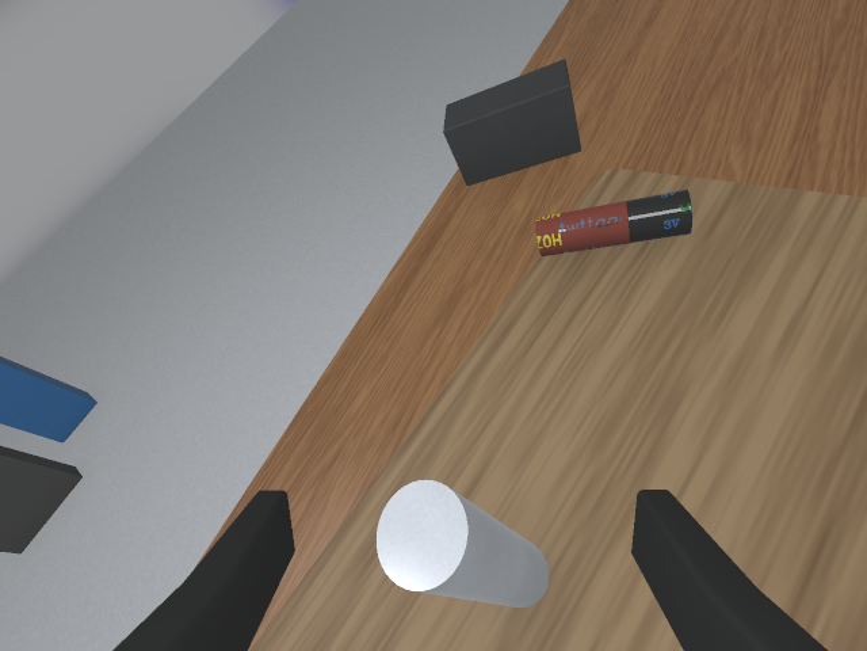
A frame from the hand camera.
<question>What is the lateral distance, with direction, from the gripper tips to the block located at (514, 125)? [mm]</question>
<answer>right by 35 mm</answer>
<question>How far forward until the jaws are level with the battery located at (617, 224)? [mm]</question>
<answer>134 mm</answer>
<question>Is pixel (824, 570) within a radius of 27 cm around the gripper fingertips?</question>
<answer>yes</answer>
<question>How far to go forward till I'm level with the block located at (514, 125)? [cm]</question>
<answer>20.4 cm</answer>
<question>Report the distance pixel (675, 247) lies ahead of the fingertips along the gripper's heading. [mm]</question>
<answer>133 mm</answer>
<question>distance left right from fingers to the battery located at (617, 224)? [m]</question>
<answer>right by 0.077 m</answer>
